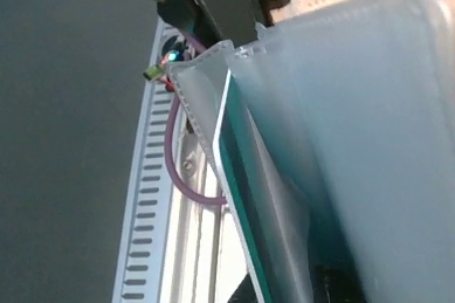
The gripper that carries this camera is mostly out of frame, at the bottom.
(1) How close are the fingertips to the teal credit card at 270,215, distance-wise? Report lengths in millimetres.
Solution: 24
